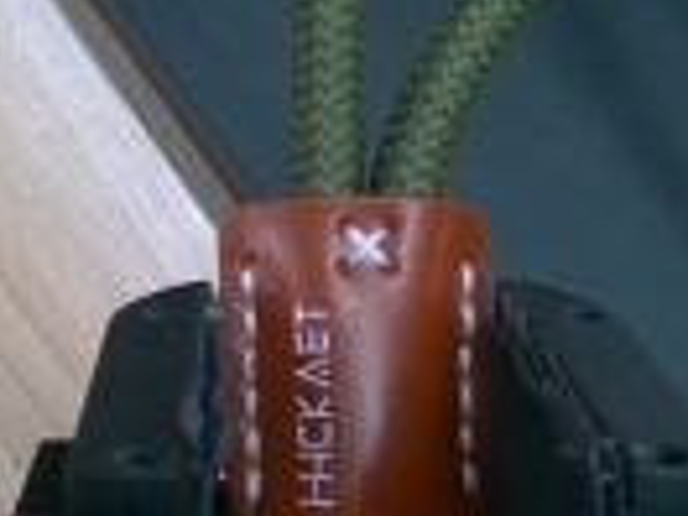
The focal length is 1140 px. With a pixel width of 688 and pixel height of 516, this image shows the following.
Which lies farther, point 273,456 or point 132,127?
point 132,127

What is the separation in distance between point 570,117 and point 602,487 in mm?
203

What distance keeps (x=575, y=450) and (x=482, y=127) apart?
0.19 m

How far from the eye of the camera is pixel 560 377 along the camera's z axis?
89 millimetres

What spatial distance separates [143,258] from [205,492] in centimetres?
17.8

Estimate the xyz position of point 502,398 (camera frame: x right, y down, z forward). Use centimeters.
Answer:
(1.3, 1.2, 9.6)

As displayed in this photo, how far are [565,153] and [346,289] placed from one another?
18.2 centimetres

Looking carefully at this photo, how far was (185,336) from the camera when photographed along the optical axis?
0.09 meters

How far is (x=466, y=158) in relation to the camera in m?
0.27

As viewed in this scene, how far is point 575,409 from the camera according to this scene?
84 mm

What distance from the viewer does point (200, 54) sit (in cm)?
26.6

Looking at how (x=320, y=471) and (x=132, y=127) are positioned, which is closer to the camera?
(x=320, y=471)

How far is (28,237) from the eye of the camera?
25.2cm

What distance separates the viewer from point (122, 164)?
258mm

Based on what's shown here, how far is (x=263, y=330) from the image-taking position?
9.7 cm

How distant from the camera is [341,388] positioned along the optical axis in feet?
0.32

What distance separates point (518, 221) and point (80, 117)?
0.339 ft

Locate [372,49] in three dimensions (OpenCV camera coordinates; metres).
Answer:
(0.006, -0.049, 0.271)

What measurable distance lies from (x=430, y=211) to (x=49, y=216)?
171 mm

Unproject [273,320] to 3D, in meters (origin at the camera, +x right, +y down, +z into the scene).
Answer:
(-0.006, 0.005, 0.097)
